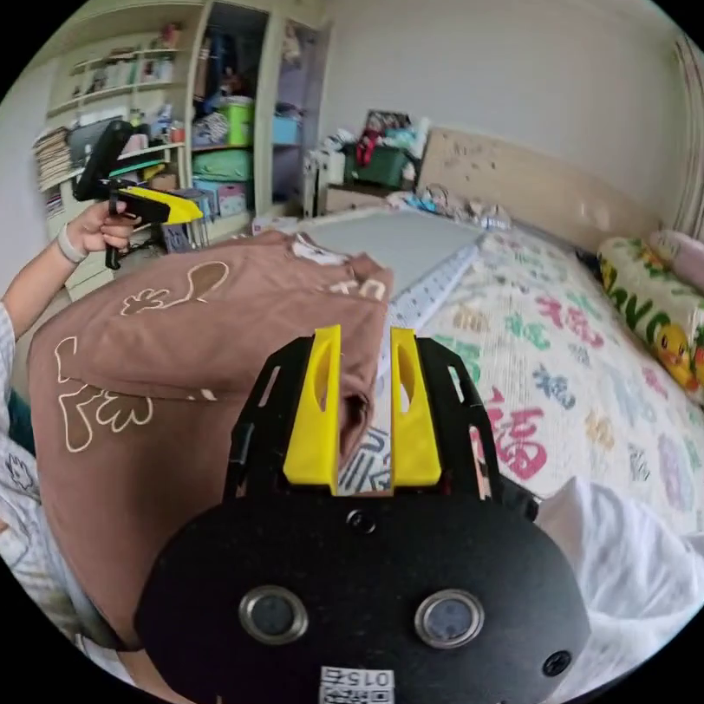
Depth to point x=259, y=248, please. In centimetres, please.
55.5 centimetres
Any bed in view?
yes
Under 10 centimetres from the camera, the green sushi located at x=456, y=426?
green sushi not visible
which of point x=578, y=310 and point x=380, y=350 does the camera see from farther away
point x=578, y=310
